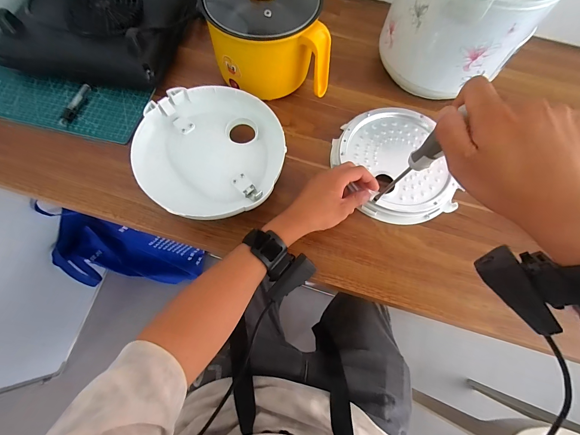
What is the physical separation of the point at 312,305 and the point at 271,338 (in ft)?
1.70

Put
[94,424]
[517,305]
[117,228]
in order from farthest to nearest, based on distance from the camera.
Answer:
[117,228], [517,305], [94,424]

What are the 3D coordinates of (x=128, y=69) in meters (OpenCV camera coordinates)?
(-0.269, -0.247, 0.470)

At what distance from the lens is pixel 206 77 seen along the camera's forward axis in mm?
559

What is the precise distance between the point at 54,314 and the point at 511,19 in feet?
4.39

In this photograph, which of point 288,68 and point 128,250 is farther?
point 128,250

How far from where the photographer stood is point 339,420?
0.43 meters

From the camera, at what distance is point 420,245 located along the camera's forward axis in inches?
16.19

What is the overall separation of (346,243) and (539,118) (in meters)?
0.25

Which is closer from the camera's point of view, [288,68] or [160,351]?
[160,351]

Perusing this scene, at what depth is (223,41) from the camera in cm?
40.5

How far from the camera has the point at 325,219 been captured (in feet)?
1.20

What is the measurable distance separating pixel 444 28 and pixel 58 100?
610mm

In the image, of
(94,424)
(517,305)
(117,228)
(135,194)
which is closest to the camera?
(94,424)

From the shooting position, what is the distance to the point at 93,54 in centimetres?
47.3

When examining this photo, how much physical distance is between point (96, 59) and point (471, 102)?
561 mm

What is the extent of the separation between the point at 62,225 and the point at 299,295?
0.77 m

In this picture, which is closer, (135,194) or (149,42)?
(135,194)

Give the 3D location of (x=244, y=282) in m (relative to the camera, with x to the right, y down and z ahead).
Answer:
(-0.053, 0.075, 0.326)

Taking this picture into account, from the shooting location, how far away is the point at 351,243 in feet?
1.34

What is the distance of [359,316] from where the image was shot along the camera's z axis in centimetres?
61.1

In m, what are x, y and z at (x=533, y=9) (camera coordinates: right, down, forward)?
(0.307, -0.262, 0.363)

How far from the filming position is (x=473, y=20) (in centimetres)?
36.7
